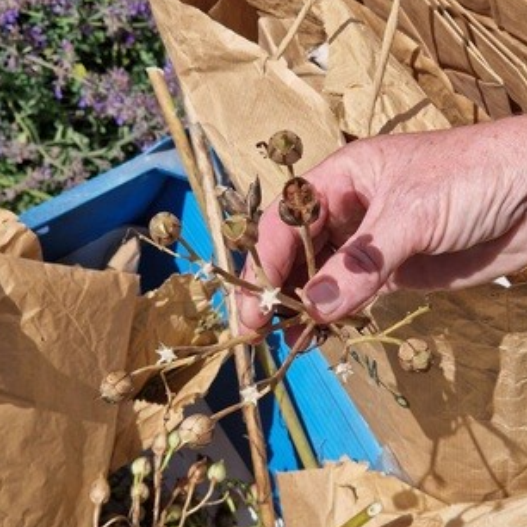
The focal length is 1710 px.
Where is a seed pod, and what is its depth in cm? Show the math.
Position in the image: (298, 202)
Opposite edges: (298, 178), (300, 224)
Apparent span = √((300 − 298)² + (224 − 178)²) = 46 px
Physical span ≈ 2.3 cm
Depth = focal length × physical span / apparent span = 1710 × 2.3 / 46 = 85.5 cm
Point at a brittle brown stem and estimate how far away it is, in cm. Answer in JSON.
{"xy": [240, 359], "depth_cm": 114.2}
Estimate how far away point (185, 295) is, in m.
1.187
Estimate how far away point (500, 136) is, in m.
0.991
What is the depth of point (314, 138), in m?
1.074
